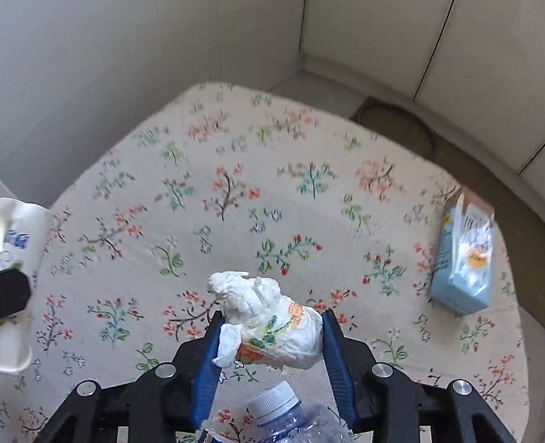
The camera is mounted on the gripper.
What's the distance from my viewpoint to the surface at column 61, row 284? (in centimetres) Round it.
The depth is 21 cm.
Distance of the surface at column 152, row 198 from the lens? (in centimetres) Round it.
About 25 cm from the camera.
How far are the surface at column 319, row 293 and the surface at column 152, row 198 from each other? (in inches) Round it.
7 in or so.
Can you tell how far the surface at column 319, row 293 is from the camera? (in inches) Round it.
8 in, roughly.
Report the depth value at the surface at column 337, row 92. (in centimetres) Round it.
Depth: 81 cm.
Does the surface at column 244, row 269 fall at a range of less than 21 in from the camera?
Yes
